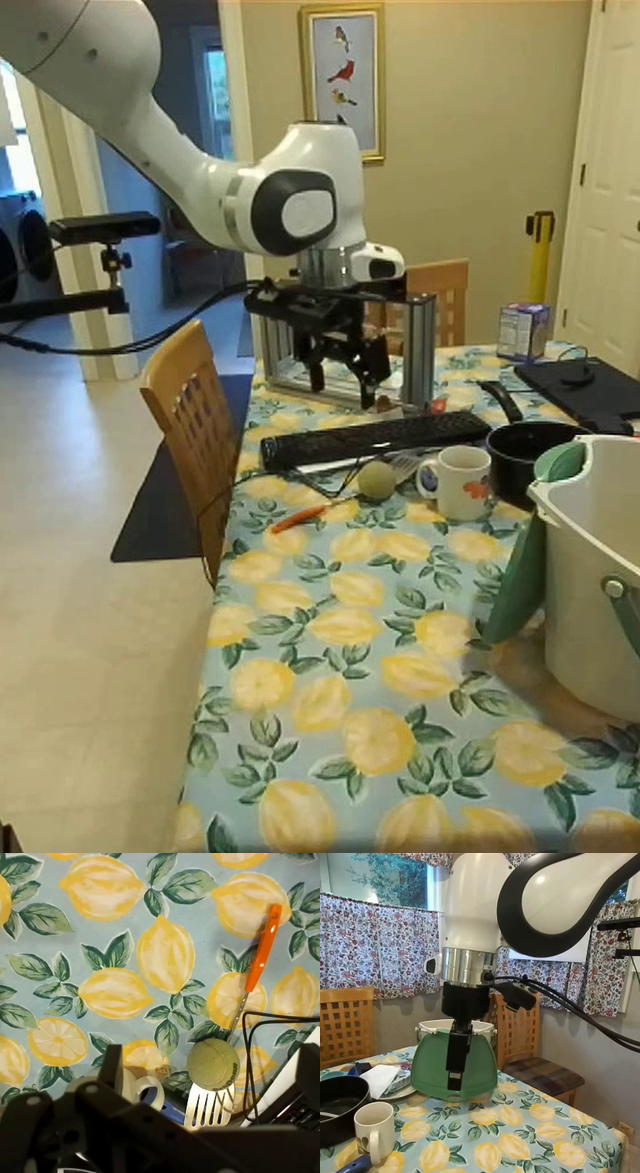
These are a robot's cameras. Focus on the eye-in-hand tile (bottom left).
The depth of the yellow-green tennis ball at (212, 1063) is 38.4 cm.
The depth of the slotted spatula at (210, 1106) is 45.5 cm.
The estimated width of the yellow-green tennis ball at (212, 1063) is 6.3 cm.
